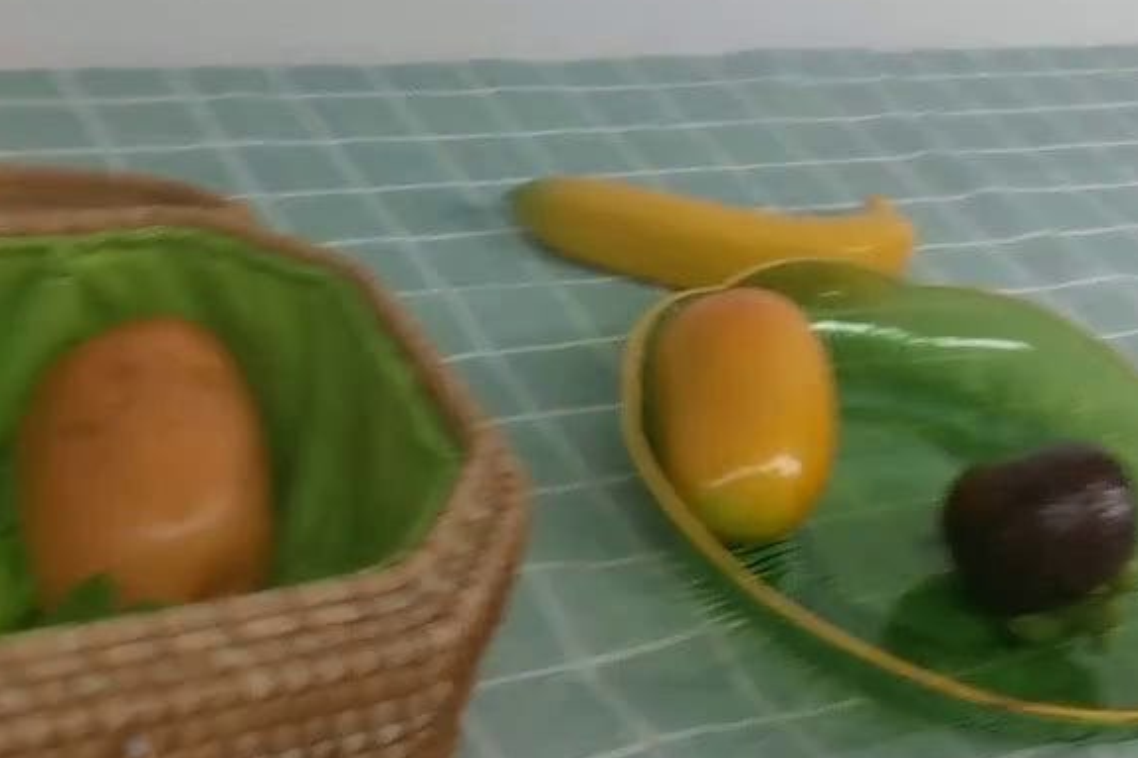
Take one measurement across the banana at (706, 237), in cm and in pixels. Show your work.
True size ~ 16.5 cm
Edge pixels: (521, 225), (910, 252)
Size in the image = sqrt((910 - 521)**2 + (252 - 225)**2) = 390 px
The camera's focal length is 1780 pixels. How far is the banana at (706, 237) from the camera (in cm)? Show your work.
Distance = focal length * true size / size in the image = 1780 * 16.5 / 390 = 75.3 cm
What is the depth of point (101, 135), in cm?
76.1
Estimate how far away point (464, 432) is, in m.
0.408
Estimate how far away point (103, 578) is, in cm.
42.1
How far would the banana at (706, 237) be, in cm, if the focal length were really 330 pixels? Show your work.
Distance = focal length * true size / size in the image = 330 * 16.5 / 390 = 14.0 cm
